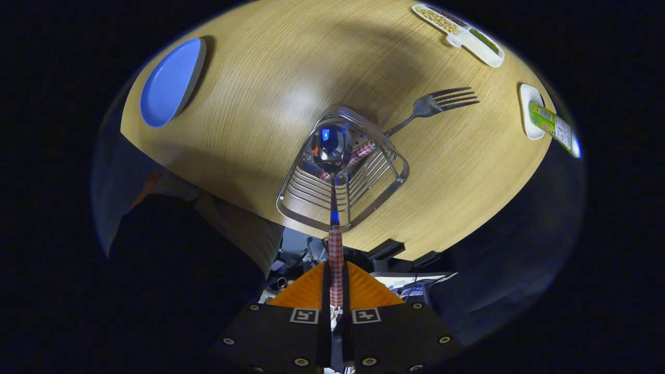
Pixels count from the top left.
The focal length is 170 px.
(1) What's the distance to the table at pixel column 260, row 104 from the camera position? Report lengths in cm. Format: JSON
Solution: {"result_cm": 16.0}
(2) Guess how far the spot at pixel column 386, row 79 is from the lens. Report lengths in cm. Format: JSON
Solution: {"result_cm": 13.7}
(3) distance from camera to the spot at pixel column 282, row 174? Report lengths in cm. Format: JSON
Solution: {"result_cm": 23.1}
